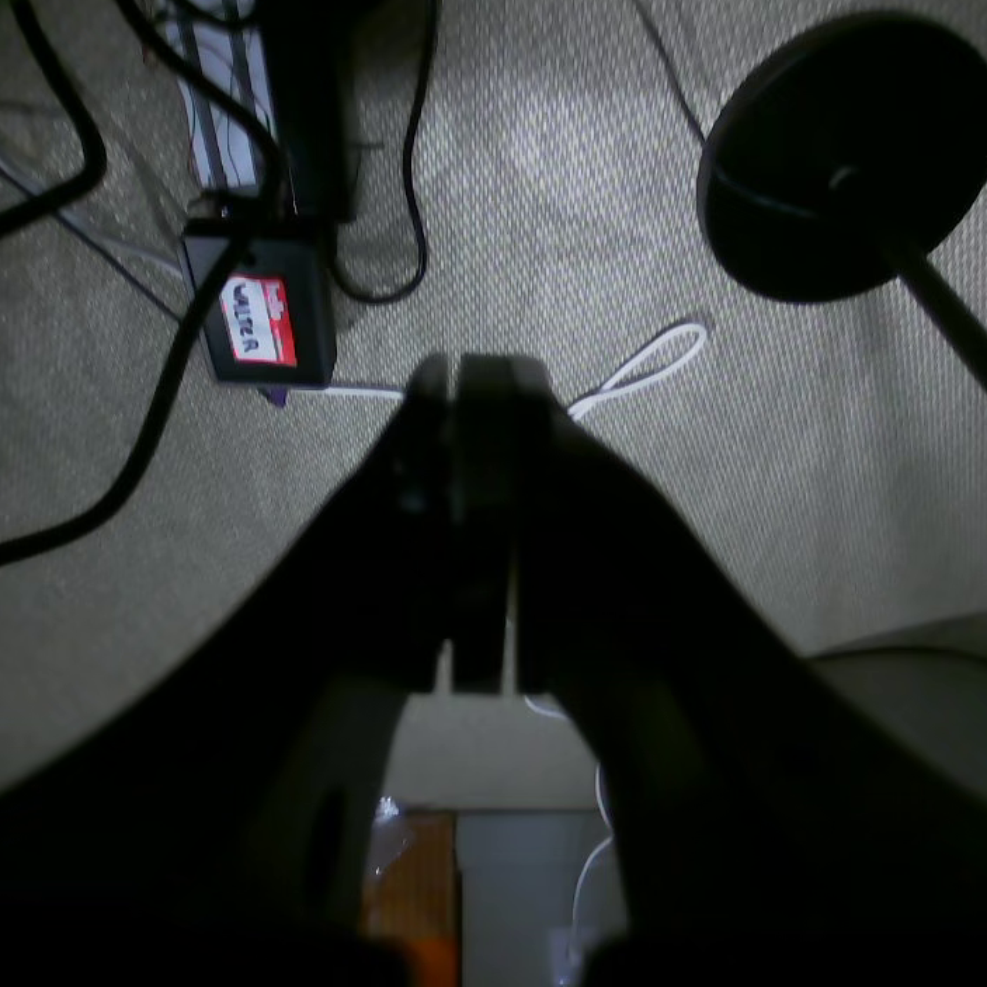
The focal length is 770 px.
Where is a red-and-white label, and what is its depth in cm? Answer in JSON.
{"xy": [257, 318], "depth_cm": 59.8}
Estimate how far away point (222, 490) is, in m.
0.807
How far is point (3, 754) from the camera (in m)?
1.170
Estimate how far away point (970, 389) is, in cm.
74.3
